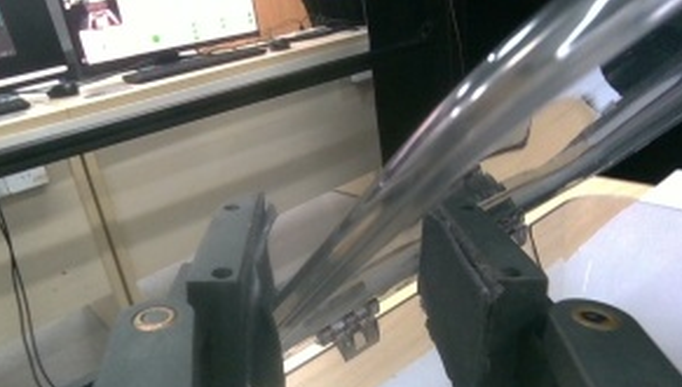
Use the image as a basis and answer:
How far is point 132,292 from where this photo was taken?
4.416ft

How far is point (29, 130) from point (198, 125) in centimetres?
44.9

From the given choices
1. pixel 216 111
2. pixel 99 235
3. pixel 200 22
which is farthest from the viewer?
pixel 200 22

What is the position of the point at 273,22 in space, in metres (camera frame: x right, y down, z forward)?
(-0.251, -0.623, 1.852)

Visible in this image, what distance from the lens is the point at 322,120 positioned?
64.98 inches

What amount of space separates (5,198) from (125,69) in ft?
1.93

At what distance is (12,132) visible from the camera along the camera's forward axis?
985mm

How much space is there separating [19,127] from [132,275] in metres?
0.49

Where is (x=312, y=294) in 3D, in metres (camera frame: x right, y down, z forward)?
(-0.007, 0.023, 0.115)

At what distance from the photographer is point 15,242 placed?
1.09 m

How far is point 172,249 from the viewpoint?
4.611 ft

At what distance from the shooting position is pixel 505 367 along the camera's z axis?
0.259ft

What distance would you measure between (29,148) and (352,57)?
72.5 cm

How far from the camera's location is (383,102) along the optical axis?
1.34 metres

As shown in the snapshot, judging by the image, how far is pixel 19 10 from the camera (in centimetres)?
130.0

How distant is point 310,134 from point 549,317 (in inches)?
62.07

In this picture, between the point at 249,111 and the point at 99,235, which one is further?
the point at 249,111

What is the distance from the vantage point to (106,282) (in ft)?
4.21

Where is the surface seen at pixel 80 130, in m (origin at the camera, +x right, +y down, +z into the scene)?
(-0.447, -0.109, 0.839)

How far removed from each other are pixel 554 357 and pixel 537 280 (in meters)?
0.01

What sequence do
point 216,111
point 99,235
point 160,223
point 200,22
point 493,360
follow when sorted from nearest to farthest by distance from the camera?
1. point 493,360
2. point 216,111
3. point 99,235
4. point 160,223
5. point 200,22

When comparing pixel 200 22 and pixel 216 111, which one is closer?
pixel 216 111

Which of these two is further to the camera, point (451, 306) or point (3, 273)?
point (3, 273)
